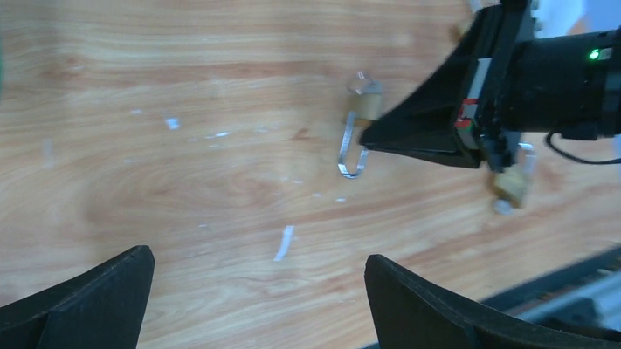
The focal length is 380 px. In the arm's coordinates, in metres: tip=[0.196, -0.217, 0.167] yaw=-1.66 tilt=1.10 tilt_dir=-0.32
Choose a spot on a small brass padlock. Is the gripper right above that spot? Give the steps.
Small brass padlock: pixel (514, 181)
Spot straight below the gripper: (176, 269)
Offset right in the image: about 0.375 m
Offset up in the image: about 0.109 m
Image right, in the arm's axes = (cos(yaw), sin(yaw)) = (cos(-1.66), sin(-1.66)) = (-0.089, -0.996)
Image up, in the arm's axes = (-sin(yaw), cos(yaw)) = (0.996, -0.089)
Move = offset right * image right + offset up * image up = 0.375 * (-0.089, -0.996) + 0.109 * (0.996, -0.089) = (0.075, -0.383) m
New position = tip + move = (0.196, -0.217) + (0.075, -0.383) = (0.271, -0.600) m
Length of the move = sqrt(0.075^2 + (-0.383)^2) = 0.390 m
Lined up (within 0.02 m)? 0.390 >= 0.02, so no
